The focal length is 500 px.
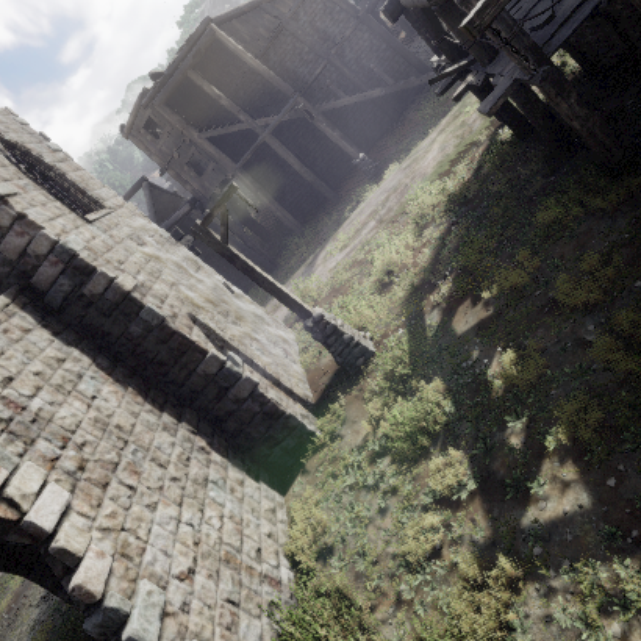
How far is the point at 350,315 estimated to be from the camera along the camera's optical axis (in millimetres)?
13359

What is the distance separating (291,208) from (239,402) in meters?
18.4

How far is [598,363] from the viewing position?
292 inches

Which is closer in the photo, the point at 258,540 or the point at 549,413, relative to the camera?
the point at 549,413

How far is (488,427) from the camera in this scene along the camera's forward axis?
847 centimetres

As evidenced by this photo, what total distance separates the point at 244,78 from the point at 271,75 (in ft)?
8.86

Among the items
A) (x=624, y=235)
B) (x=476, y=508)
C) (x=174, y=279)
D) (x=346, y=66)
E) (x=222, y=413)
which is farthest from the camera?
(x=346, y=66)

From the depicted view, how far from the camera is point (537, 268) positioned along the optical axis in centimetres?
985

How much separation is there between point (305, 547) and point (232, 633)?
2.22m

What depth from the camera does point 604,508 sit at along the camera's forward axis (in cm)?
633

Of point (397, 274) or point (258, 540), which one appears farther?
point (397, 274)

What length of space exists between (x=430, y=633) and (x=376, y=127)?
2376 cm

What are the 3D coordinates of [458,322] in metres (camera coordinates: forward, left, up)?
(10.86, -2.79, 0.03)

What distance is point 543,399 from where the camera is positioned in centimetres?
797

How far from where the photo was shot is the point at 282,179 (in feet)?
87.6

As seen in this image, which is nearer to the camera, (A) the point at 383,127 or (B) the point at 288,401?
(B) the point at 288,401

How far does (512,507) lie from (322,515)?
3.53 m

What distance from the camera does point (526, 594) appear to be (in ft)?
21.1

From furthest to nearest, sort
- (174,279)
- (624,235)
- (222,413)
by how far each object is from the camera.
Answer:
(174,279)
(222,413)
(624,235)

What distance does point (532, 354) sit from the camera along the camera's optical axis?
28.2 feet

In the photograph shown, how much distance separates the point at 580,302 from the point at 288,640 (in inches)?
264

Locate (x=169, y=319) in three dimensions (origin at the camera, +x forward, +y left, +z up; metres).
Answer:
(10.15, 3.16, 0.05)

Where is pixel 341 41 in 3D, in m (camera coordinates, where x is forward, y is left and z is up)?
(24.15, -1.06, 14.20)
